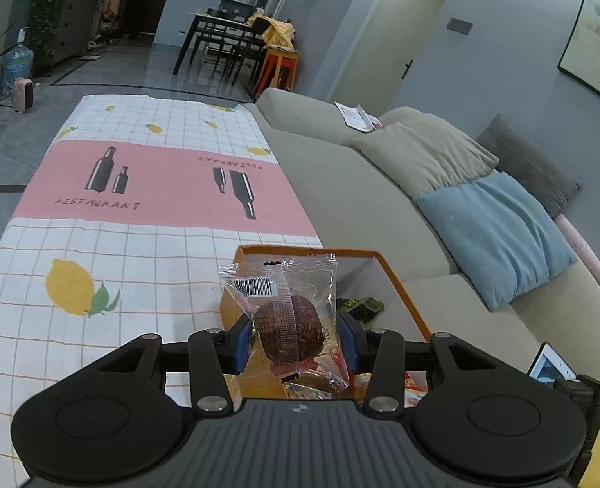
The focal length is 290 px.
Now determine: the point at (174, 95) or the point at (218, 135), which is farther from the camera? the point at (174, 95)
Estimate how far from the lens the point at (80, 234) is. about 0.35 m
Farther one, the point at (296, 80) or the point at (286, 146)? the point at (296, 80)
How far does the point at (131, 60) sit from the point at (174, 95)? about 1.44 m
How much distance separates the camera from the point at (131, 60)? about 2.55 m
